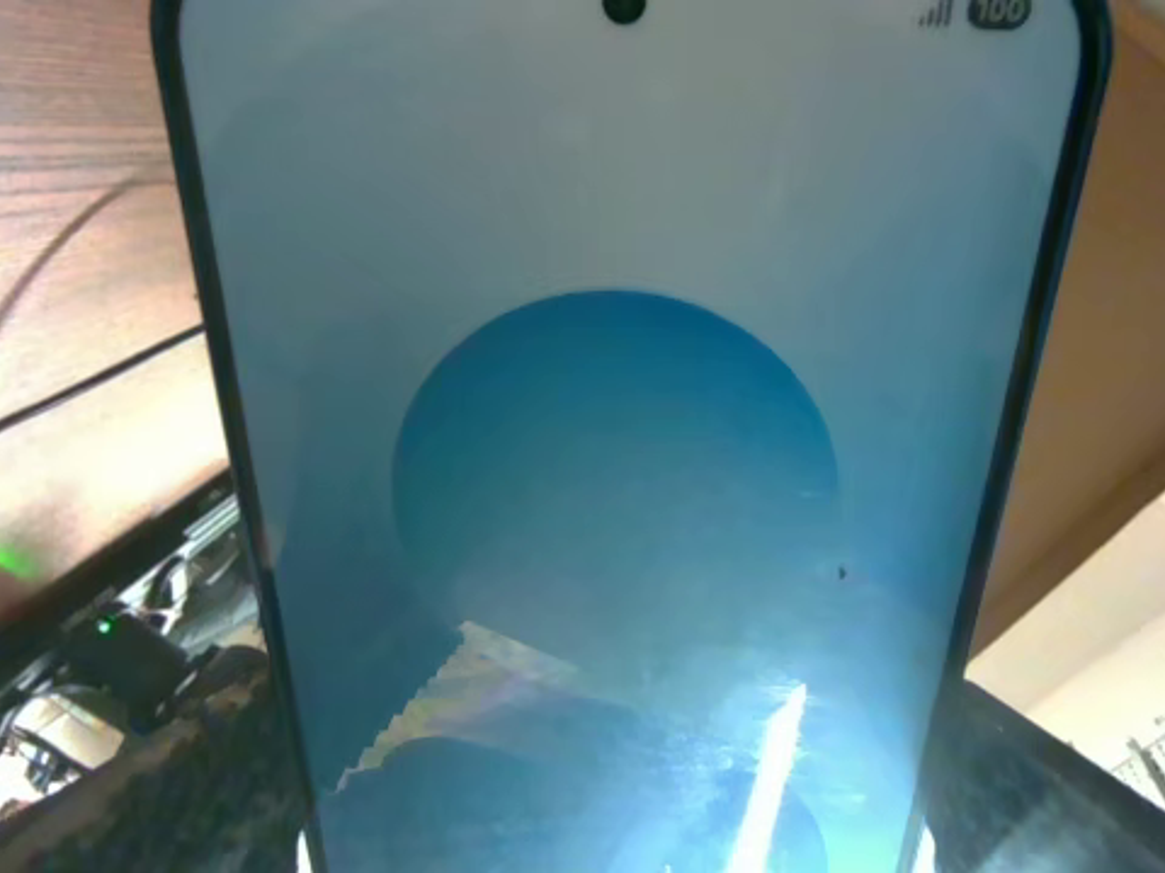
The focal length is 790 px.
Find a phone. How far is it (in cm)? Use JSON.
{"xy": [627, 243], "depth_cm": 7.0}
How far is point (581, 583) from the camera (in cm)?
8.4
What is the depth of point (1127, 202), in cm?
80.6
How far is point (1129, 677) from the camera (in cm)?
308.6
